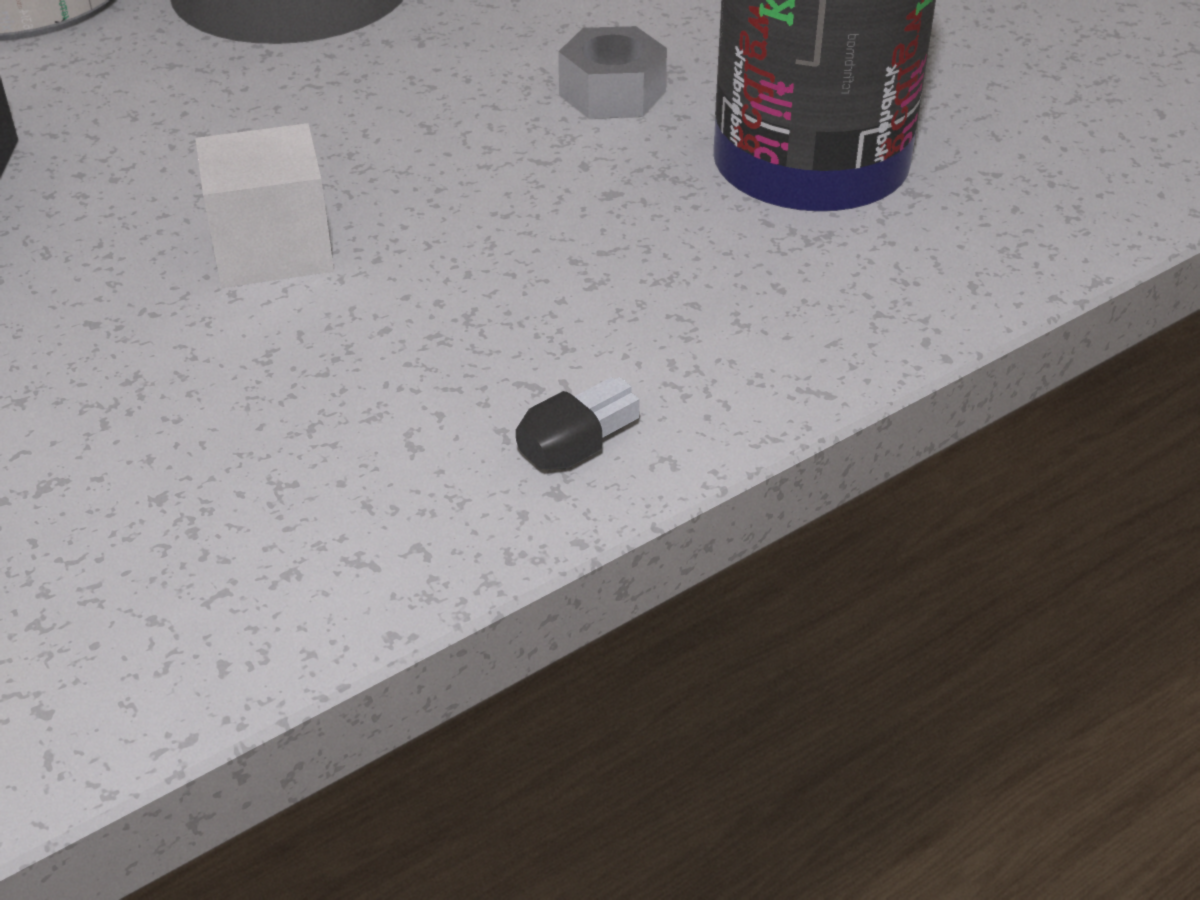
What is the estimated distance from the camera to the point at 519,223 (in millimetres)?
503

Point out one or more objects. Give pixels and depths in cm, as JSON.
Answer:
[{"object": "nut", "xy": [612, 72], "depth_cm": 53.8}, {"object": "plug", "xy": [575, 423], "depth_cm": 41.4}]

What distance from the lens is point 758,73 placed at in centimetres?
48.4

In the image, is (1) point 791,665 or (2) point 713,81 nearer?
(2) point 713,81

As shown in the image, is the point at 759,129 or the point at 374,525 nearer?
the point at 374,525

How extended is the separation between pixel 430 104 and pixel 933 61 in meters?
0.180

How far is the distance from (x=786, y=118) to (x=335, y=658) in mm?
221

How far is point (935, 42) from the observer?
23.12 inches

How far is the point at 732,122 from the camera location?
19.86 inches

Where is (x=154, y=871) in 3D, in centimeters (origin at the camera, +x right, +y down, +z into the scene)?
(-9.9, 9.4, 36.1)

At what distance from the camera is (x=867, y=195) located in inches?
19.98

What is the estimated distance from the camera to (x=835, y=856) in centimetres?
134.6

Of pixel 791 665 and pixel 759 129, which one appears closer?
pixel 759 129

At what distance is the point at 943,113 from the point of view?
551mm

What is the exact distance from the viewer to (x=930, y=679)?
1485 mm

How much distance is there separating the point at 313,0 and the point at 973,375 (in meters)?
0.279

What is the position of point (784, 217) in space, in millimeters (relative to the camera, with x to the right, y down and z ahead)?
(58, -73, 505)
